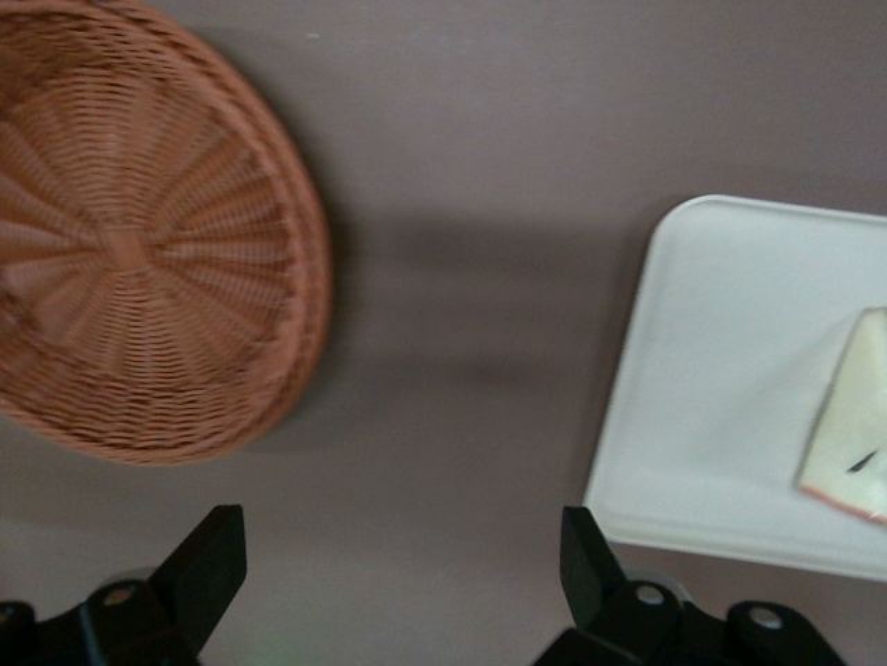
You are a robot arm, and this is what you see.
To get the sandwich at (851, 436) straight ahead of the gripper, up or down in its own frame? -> down
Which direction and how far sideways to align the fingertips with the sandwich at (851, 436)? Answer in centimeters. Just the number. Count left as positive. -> -30.3
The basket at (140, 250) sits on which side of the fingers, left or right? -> left
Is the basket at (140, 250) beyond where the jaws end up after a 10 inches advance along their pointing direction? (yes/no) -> no
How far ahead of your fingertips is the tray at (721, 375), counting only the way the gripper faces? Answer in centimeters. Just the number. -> 21.2
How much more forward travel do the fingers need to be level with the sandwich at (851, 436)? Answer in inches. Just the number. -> 8.4
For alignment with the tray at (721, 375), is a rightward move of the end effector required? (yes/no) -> yes
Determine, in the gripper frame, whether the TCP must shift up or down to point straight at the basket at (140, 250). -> up
